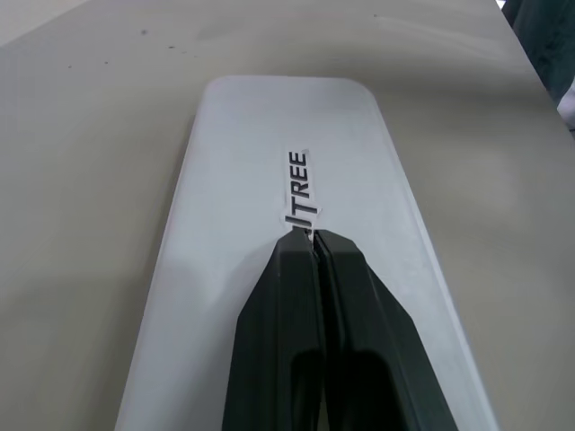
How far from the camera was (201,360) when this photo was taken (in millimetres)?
81

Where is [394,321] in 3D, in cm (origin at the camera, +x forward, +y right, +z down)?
(6.4, 2.0, 1.9)

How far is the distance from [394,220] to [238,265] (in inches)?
2.02

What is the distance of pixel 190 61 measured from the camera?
25.6cm

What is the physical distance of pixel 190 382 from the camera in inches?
3.05

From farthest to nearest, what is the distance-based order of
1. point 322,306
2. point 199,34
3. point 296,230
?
point 199,34 > point 296,230 > point 322,306

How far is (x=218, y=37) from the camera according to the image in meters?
0.287

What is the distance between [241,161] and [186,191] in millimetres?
22

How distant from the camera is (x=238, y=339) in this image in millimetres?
62

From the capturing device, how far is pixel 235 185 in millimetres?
120

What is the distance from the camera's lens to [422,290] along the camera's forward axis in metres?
0.095

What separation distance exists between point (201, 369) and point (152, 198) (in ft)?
0.286

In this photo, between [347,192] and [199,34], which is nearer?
[347,192]

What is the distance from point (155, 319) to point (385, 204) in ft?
0.256

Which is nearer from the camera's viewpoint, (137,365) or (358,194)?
(137,365)

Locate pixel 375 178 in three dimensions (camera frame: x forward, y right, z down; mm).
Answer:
(127, 32, -14)

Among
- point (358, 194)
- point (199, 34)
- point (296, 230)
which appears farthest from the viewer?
point (199, 34)

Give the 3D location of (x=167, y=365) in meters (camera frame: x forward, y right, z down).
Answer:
(0.079, -0.027, 0.034)

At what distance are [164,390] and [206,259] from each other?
0.035 m

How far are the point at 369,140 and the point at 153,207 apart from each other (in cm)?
9.2

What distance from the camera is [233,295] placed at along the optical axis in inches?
3.65

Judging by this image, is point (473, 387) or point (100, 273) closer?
point (473, 387)

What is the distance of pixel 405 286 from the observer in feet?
0.310
